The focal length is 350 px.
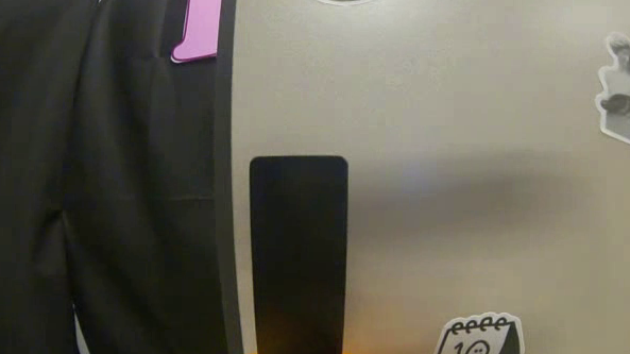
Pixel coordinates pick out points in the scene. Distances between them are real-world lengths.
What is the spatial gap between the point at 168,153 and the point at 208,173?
8.2cm

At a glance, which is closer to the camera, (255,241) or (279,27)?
(255,241)

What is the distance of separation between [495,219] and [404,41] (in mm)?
88

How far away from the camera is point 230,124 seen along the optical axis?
0.459 feet

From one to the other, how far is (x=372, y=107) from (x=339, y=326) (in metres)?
0.091

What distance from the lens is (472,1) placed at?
0.394 feet

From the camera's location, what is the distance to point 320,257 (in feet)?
0.324

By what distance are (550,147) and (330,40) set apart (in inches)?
4.03

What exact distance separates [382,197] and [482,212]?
0.040 metres

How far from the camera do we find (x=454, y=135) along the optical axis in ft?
0.403

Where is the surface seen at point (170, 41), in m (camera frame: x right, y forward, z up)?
(-0.239, 0.501, 0.266)

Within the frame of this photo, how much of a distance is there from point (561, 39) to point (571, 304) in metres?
0.134

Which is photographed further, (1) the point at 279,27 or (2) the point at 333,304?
(1) the point at 279,27

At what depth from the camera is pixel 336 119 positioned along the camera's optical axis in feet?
0.431

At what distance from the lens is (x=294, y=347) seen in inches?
3.91

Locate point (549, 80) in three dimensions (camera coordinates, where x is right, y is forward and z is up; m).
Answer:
(0.098, 0.114, 0.049)

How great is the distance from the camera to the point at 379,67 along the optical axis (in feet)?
0.422

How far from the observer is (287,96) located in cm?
13.5

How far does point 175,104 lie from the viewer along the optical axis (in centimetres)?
50.4

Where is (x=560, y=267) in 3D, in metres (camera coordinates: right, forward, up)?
(0.105, 0.113, -0.040)
